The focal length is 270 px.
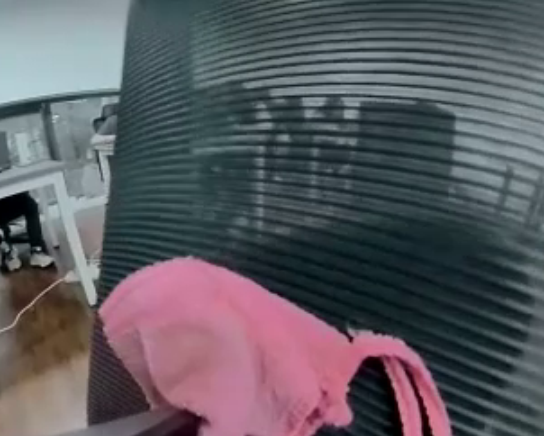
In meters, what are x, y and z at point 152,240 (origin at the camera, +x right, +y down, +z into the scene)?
(-0.059, 0.010, 0.125)

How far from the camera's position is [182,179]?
0.123 metres

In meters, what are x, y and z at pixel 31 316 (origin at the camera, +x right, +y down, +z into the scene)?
(-1.284, 0.479, 1.040)

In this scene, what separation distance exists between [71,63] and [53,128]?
0.744 meters

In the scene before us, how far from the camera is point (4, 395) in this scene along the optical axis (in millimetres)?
591

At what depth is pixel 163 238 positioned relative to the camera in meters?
0.123

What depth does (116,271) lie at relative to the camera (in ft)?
0.441

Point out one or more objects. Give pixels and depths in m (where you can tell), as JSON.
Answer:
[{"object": "bunched bulk", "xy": [238, 354], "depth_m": 0.089}, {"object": "mesh", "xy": [505, 186]}]

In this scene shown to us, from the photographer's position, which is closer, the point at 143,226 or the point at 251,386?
the point at 251,386

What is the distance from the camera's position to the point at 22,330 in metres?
0.928

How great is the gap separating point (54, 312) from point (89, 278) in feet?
1.010

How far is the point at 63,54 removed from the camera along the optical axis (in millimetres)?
2276

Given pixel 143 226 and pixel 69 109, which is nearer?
pixel 143 226

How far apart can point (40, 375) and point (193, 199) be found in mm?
1249

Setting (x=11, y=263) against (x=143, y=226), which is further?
(x=11, y=263)

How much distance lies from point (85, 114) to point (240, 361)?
3578mm

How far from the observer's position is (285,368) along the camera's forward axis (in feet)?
0.292

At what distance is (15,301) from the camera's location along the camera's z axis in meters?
1.120
